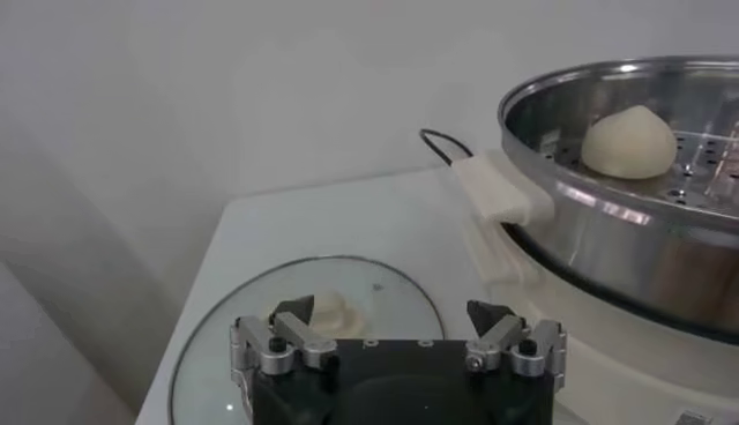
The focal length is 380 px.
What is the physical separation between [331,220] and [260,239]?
0.356 feet

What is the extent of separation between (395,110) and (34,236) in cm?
66.4

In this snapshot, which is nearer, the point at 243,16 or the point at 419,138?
the point at 243,16

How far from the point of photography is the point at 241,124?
1.974 ft

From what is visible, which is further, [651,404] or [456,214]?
[456,214]

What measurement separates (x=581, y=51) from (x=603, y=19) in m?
0.051

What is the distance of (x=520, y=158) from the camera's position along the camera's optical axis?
0.832ft

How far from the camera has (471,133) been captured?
0.661 m

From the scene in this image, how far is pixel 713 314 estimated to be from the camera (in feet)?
0.625

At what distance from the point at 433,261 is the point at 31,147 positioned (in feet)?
2.074

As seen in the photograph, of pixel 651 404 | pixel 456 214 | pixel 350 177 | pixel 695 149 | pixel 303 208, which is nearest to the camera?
pixel 651 404

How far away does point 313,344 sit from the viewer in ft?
0.507

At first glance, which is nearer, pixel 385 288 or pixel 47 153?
pixel 385 288

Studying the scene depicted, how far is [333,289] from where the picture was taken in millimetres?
452

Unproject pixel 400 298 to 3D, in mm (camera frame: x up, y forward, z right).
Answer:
(-96, 432, 33)

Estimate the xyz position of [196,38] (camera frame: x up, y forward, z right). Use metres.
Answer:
(0.246, 0.530, -0.246)

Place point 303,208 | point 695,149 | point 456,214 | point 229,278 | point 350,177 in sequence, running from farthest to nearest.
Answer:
point 350,177
point 303,208
point 456,214
point 229,278
point 695,149

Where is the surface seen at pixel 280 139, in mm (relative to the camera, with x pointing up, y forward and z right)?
(123, 622, -150)

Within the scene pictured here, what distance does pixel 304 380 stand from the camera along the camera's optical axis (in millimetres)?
142

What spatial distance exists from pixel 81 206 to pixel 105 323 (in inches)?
11.42

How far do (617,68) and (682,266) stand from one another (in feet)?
0.831

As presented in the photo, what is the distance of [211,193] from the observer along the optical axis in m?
0.658

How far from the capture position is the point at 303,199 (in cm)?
63.9
